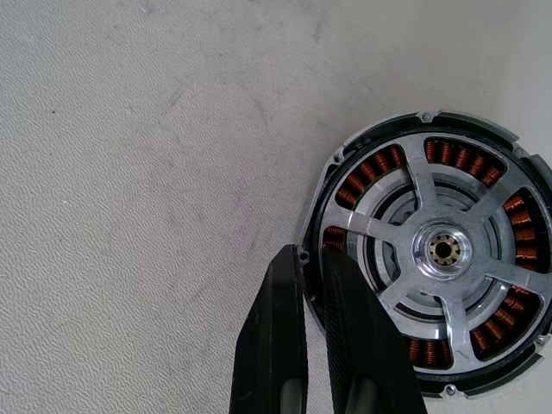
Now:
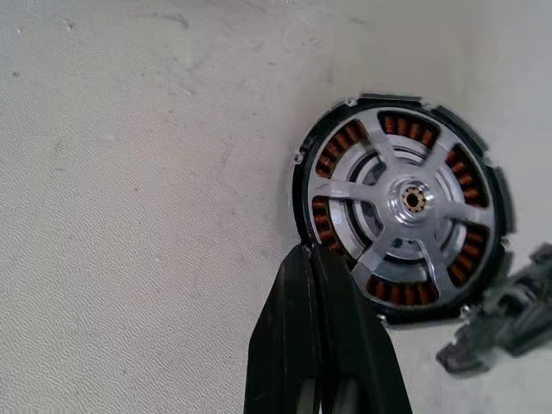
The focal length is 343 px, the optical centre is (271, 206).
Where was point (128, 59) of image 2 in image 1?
out of view
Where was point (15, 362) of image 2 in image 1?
out of view
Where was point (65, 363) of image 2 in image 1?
out of view
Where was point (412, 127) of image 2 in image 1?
moved
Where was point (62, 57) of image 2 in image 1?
out of view
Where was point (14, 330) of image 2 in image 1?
out of view
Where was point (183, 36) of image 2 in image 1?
out of view
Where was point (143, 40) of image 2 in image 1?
out of view
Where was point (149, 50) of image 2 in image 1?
out of view
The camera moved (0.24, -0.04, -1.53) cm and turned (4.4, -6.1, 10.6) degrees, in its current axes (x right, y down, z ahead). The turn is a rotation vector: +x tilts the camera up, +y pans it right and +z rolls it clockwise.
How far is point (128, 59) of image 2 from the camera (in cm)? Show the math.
Match in image 1: out of view, so can't triangulate
Depth ~ 15.4 cm
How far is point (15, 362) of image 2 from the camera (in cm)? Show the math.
Match in image 1: out of view, so can't triangulate
Depth ~ 11.3 cm
